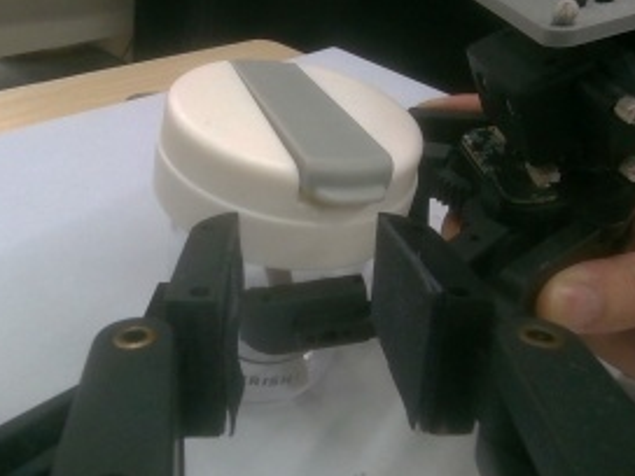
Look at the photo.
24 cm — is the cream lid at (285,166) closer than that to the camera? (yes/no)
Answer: yes
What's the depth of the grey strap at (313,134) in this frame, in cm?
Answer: about 13.6 cm
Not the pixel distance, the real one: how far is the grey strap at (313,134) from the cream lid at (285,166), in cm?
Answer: about 1.5 cm
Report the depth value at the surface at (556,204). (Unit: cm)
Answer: about 15.5 cm
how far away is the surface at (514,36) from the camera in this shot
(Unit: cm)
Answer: about 15.7 cm
